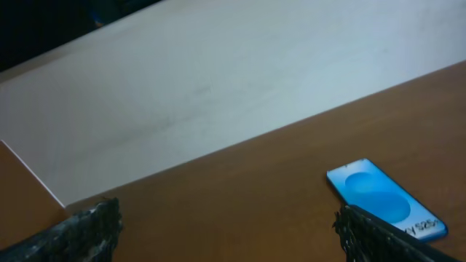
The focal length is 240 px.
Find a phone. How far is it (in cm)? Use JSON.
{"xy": [368, 189], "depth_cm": 34.5}
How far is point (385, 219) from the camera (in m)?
0.29
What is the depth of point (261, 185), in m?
0.46
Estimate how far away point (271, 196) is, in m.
0.42
